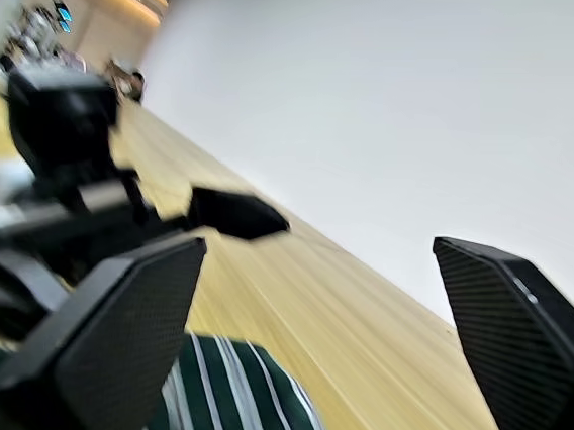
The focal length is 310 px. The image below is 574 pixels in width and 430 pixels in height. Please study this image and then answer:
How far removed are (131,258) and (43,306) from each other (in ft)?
0.254

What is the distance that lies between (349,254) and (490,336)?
0.761 m

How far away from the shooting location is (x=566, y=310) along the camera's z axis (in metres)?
0.056

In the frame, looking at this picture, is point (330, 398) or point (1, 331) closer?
point (1, 331)

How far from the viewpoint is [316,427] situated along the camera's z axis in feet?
0.753

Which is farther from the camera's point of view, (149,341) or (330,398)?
(330,398)

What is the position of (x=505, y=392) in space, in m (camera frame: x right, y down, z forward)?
(0.046, 0.037, 0.063)

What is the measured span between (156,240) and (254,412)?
0.464 ft

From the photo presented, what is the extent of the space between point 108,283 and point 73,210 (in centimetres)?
12.3

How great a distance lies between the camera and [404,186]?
2.449ft

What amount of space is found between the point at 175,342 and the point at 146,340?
1.5cm

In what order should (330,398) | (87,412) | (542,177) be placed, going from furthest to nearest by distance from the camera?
(542,177)
(330,398)
(87,412)

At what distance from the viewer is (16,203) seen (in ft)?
0.522

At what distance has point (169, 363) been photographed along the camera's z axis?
0.078m

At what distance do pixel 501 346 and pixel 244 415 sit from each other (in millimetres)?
201

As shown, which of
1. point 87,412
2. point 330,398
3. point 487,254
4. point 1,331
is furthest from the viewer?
point 330,398

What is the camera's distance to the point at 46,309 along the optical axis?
0.116m

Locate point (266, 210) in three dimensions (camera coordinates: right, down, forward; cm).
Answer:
(-1.2, -0.3, 17.7)

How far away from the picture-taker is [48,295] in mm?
120

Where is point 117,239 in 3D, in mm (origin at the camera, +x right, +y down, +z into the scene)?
(-92, 13, 167)

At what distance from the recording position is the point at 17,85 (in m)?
0.141

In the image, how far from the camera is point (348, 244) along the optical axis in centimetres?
81.4

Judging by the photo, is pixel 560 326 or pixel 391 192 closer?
pixel 560 326
